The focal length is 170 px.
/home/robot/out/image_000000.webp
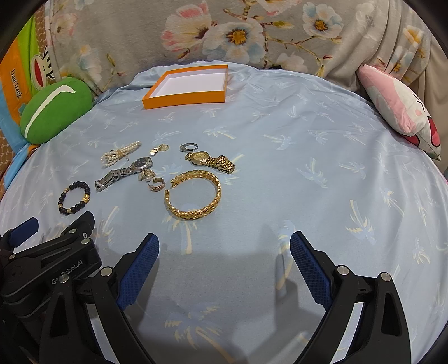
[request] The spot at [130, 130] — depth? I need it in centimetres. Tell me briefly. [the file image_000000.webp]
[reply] Around 29.7 centimetres.
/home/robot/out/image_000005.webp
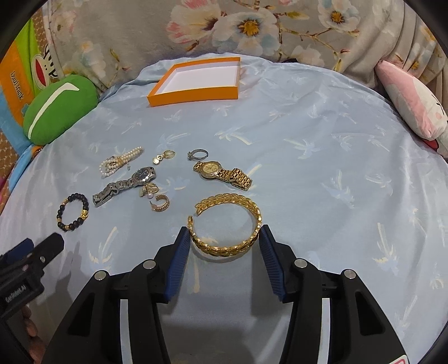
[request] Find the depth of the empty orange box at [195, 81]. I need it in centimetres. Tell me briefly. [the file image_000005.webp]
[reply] About 39.0 centimetres from the camera.
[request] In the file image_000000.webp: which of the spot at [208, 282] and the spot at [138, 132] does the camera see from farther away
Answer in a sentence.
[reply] I think the spot at [138, 132].
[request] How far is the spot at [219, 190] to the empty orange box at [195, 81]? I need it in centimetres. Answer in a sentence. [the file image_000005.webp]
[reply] The distance is about 36.7 centimetres.
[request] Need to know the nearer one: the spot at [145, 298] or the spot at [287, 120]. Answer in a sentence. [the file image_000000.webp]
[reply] The spot at [145, 298] is in front.
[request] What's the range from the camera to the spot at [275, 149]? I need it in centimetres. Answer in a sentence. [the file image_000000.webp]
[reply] I'd estimate 22.8 centimetres.
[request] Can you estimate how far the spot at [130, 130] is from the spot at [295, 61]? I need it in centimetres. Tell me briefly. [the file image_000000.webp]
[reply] ~60.6 centimetres
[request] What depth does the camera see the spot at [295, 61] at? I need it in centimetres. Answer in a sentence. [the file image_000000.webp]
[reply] It's roughly 48.1 centimetres from the lens.
